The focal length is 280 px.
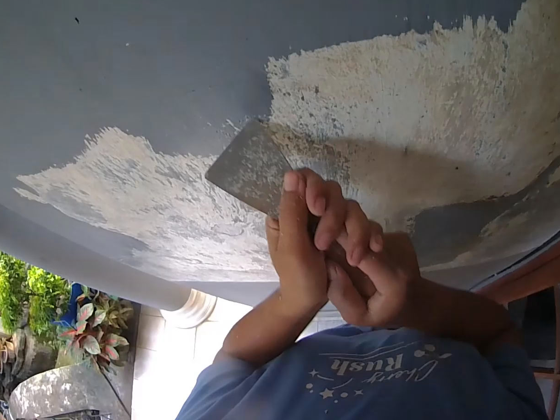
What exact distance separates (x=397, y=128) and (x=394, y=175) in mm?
75

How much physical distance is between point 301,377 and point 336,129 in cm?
23.8

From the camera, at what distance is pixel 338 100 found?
187mm

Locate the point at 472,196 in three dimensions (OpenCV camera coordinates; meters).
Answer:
(0.259, -0.013, 0.312)

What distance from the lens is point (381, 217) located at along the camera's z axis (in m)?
0.368

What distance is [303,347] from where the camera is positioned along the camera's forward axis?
0.316m

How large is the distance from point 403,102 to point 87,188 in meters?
0.357

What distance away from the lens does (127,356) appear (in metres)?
1.667

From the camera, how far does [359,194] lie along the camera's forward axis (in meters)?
0.314

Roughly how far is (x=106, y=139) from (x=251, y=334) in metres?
0.267

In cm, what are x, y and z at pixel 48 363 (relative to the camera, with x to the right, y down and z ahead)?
(-250.9, 185.1, 203.7)

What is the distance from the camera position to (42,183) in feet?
0.918

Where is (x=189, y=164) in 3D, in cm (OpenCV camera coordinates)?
(-8.5, -4.4, 25.6)

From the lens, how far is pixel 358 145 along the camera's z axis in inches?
9.21

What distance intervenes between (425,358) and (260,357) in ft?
0.635

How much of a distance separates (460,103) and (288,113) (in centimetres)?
14.0

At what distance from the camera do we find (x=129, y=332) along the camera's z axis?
1806 millimetres

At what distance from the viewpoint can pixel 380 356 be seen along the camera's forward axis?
263 millimetres
